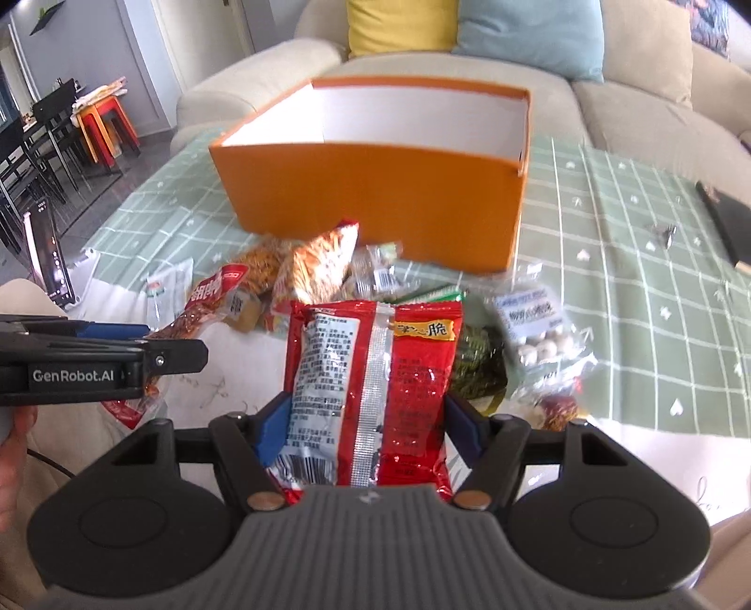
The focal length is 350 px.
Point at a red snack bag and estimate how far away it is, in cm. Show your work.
Pixel: (369, 369)
Endpoints: (292, 396), (442, 405)
Size in the image = √((442 - 292)² + (405 - 396)²) = 150 px
Physical size ≈ 5.6 cm
Depth = focal length × physical size / size in the image = 350 × 5.6 / 150 = 13.1 cm
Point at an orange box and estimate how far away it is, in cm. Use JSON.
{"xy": [421, 159], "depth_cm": 22.6}
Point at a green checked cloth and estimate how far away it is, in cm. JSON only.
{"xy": [666, 318], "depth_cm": 23.9}
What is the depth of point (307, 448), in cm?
11.7
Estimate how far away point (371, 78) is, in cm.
36.9
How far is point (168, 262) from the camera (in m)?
0.368
